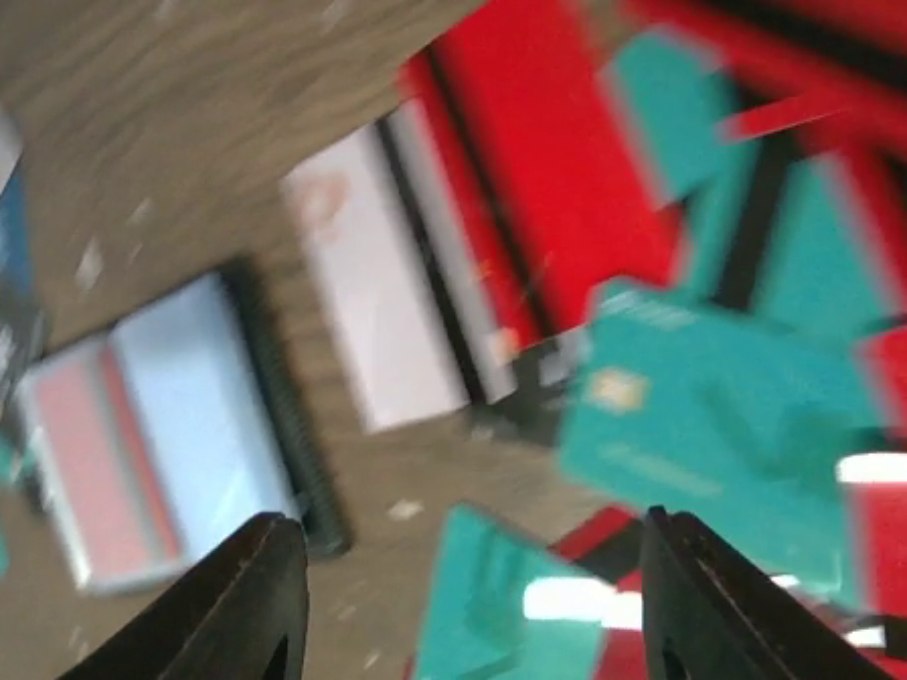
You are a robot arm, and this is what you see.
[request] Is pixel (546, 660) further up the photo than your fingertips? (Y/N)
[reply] N
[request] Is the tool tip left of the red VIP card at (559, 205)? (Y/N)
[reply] Y
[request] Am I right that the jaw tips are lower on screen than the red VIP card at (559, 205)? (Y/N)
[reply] Y
